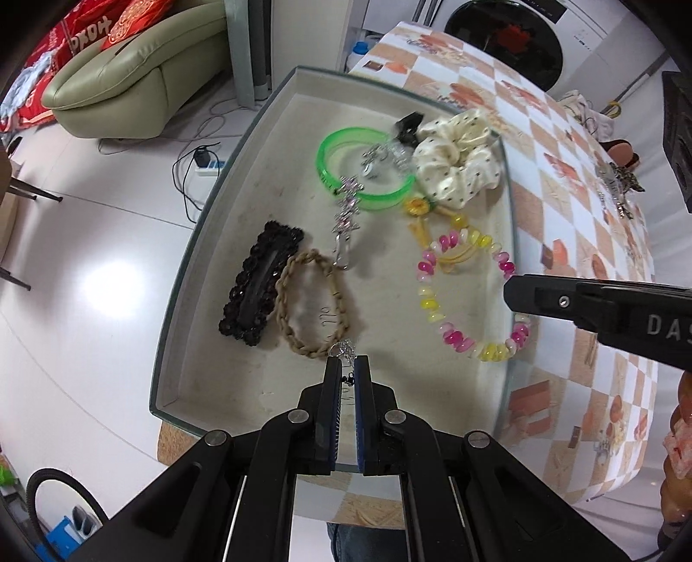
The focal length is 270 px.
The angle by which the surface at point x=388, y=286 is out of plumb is 90°.
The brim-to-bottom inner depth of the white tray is 3 cm.
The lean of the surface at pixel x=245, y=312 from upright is 86°.
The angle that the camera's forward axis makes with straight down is 18°.
